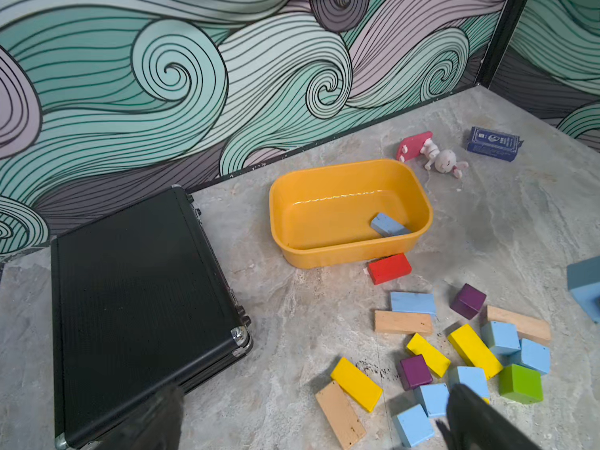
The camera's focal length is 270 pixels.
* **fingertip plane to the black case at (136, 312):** 7.9 in
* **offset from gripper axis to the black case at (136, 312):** left 8.8 in and down 5.4 in
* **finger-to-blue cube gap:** 7.8 in
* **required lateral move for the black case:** left
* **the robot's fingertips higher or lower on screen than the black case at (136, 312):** lower
